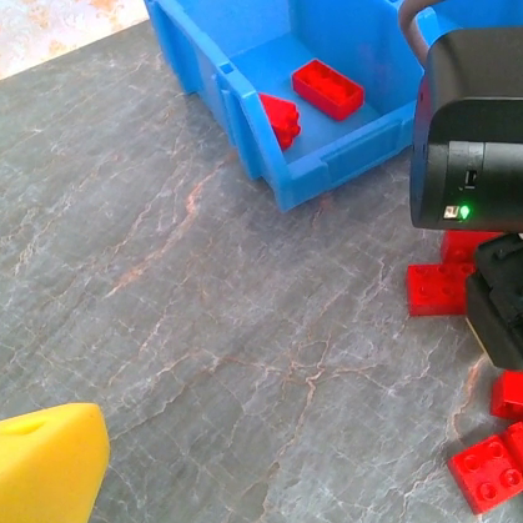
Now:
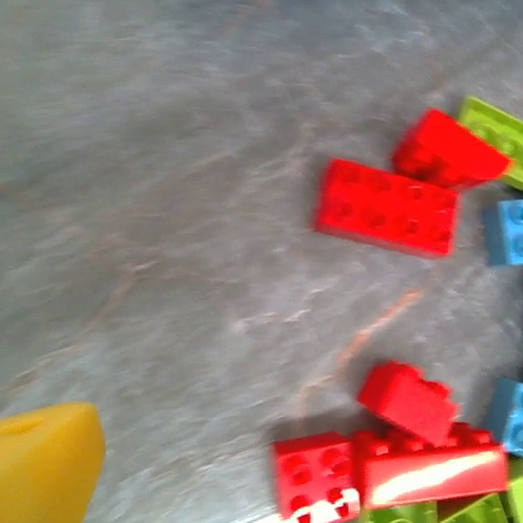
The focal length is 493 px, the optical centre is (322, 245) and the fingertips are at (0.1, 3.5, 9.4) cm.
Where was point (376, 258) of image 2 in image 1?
[459, 319]
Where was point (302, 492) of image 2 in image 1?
[481, 478]
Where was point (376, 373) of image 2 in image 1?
[494, 387]
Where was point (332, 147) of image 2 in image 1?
[400, 265]
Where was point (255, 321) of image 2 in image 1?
[399, 385]
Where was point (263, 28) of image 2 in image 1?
[332, 219]
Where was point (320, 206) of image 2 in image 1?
[408, 300]
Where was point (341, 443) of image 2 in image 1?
[491, 437]
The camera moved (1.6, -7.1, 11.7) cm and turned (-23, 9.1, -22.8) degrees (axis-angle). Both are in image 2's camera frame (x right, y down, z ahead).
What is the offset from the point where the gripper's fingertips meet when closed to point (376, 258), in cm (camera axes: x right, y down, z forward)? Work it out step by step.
Same point in image 1: (459, 319)
Lens distortion: small
Without the rotation = (459, 319) rotated by (23, -9.1, 22.8) degrees = (380, 155)
Shift in y = 155 - 258 = -103 px
Pixels from centre = 155 - 245 = -90 px
Depth = (focal length * move down - pixels from centre * move ahead) / shift = (493 * (-7.1) - (-90) * 11.7) / (-103) = (-3500.3 - (-1053)) / (-103) = -2447.3 / (-103) = 23.8 cm
Right of the camera = (x - centre x) * depth / focal length = (376 - 322) * 23.8 / 493 = 2.6 cm
Down from the camera = (y - centre y) * depth / focal length = (258 - 245) * 23.8 / 493 = 0.6 cm
Offset = (right, down, depth) - fingertips = (2.6, 0.6, 23.8) - (0.1, 3.5, 9.4) = (2.5, -2.9, 14.4) cm
Would the fingertips close on that exact spot? no
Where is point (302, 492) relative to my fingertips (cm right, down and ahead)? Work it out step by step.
Same point in image 1: (481, 478)
Lens distortion: small
Without the rotation = (481, 478) rotated by (23, -9.1, 22.8) degrees = (335, 288)
Shift in y = 288 - 492 = -204 px
Pixels from centre = 288 - 245 = 43 px
Depth = (focal length * move down - pixels from centre * move ahead) / shift = (493 * (-7.1) - 43 * 11.7) / (-204) = (-3500.3 - 503.1) / (-204) = -4003.4 / (-204) = 19.6 cm
Right of the camera = (x - centre x) * depth / focal length = (302 - 322) * 19.6 / 493 = -0.8 cm
Down from the camera = (y - centre y) * depth / focal length = (492 - 245) * 19.6 / 493 = 9.8 cm
Offset = (right, down, depth) - fingertips = (-0.8, 9.8, 19.6) - (0.1, 3.5, 9.4) = (-0.9, 6.3, 10.2) cm
Would the fingertips close on that exact spot? no
